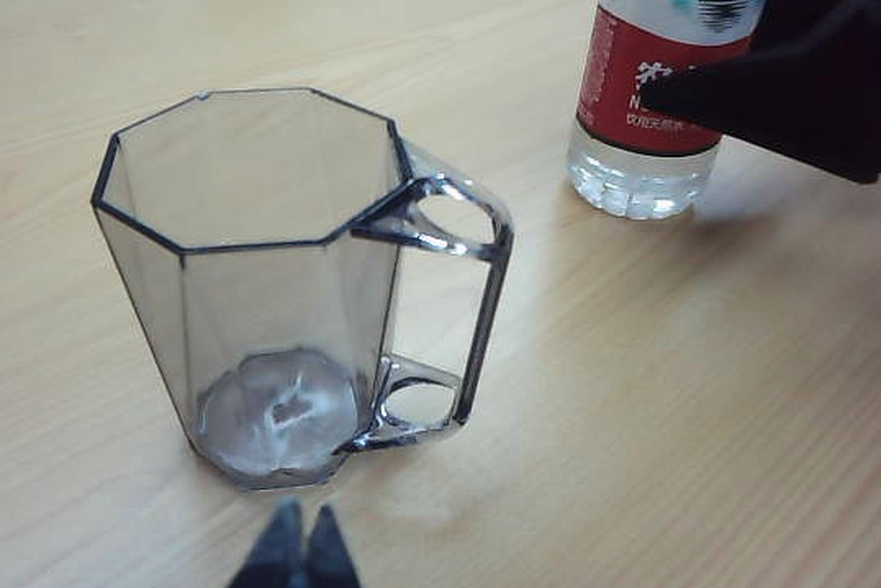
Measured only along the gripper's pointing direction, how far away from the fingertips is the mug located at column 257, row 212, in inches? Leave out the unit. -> 5.8
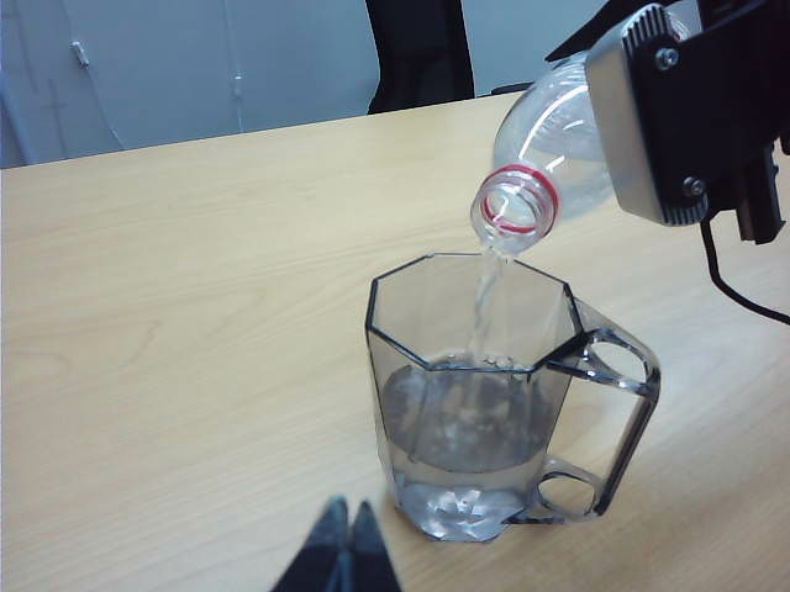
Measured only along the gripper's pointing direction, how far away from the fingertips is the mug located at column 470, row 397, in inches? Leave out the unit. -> 3.3
